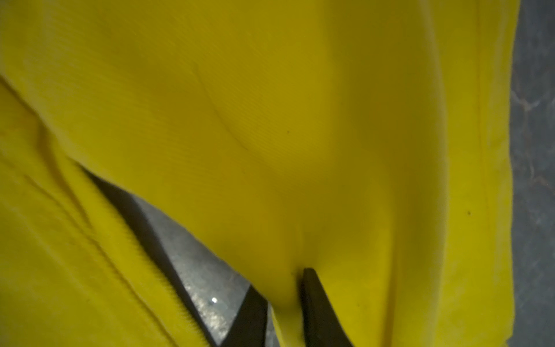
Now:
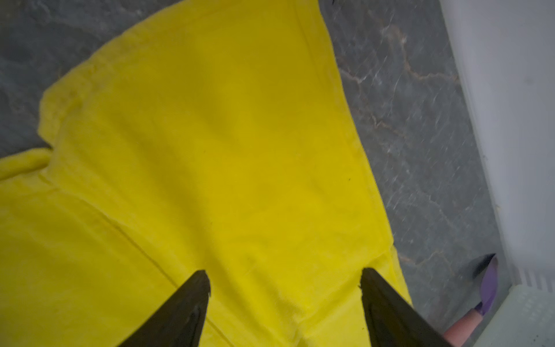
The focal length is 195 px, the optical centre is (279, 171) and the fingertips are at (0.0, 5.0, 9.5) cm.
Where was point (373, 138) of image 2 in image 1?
[523, 200]
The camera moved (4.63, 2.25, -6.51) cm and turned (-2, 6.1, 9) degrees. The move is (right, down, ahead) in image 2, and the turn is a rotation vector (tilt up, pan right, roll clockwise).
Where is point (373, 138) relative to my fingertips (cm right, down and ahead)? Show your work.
Match in image 1: (523, 200)
Lens distortion: small
Corrected for the turn = (523, 200) rotated by (2, -6.1, -9) degrees = (476, 158)
Shift in x = 476 - 373 = 103 px
Pixels from centre = 476 - 279 = 197 px
Depth = (focal length × move right - pixels from centre × move ahead) / shift = (195 × 4.63 - 197 × (-6.51)) / 103 = (902.85 - (-1282.47)) / 103 = 2185.32 / 103 = 21.2 cm
Right of the camera ≈ 10.2 cm
Down from the camera ≈ -3.3 cm
Offset = (right, down, depth) - fingertips = (10.2, -3.3, 21.2) - (0.0, 5.0, 9.5) = (10.2, -8.3, 11.7) cm
Would the fingertips close on that exact spot? no
